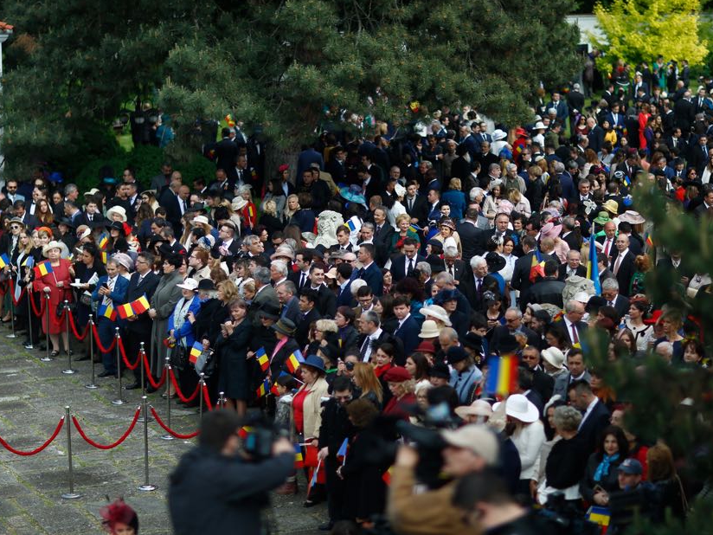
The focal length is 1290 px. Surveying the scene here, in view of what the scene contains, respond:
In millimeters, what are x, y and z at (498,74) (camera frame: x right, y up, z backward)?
(2407, 3270, -21749)

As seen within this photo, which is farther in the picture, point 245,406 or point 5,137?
point 5,137

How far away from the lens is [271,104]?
20.2m

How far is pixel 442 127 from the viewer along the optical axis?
88.4 feet

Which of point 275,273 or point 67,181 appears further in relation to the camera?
point 67,181

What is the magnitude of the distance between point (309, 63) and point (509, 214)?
464 centimetres

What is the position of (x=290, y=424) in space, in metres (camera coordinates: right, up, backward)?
(-0.61, -1.46, -11.97)

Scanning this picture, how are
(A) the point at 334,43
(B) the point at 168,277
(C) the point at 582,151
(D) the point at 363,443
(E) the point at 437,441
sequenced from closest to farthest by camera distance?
(E) the point at 437,441, (D) the point at 363,443, (B) the point at 168,277, (A) the point at 334,43, (C) the point at 582,151

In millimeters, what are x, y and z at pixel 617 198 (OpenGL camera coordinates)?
(3785, 998, -18624)

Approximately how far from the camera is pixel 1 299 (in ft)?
62.5

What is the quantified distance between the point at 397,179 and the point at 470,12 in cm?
301

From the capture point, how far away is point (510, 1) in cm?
2214

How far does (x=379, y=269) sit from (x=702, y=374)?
8.28 meters

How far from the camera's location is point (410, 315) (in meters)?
13.1

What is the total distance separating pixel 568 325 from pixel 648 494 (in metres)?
4.80

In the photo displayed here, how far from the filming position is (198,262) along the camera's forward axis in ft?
48.9

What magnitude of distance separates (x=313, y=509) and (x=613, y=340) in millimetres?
3199

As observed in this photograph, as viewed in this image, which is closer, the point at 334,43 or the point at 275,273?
the point at 275,273

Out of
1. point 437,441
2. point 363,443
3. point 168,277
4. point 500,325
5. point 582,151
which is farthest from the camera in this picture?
point 582,151

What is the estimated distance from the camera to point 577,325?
1256cm

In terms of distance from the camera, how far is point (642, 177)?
7258mm

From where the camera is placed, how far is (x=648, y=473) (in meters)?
8.49

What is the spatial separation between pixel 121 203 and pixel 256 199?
3398 millimetres
